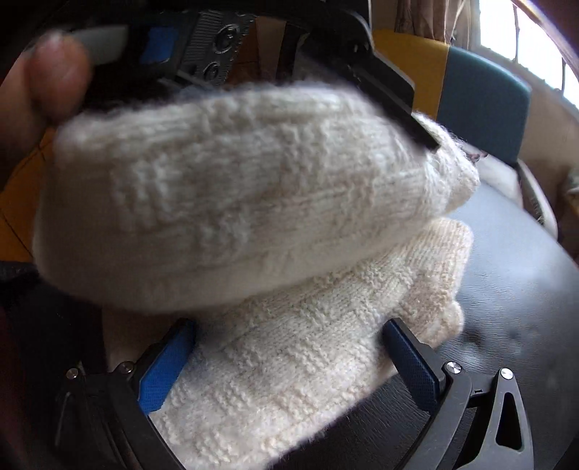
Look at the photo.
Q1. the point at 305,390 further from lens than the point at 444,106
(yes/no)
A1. No.

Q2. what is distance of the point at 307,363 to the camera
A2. It's 0.103 metres away.

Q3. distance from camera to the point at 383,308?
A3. Its depth is about 0.119 metres.

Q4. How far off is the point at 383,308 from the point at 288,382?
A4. I get 0.068 metres.

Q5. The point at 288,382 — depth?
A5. The camera is 0.099 metres from the point at 288,382.

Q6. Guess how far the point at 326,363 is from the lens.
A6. Estimated at 0.104 metres.

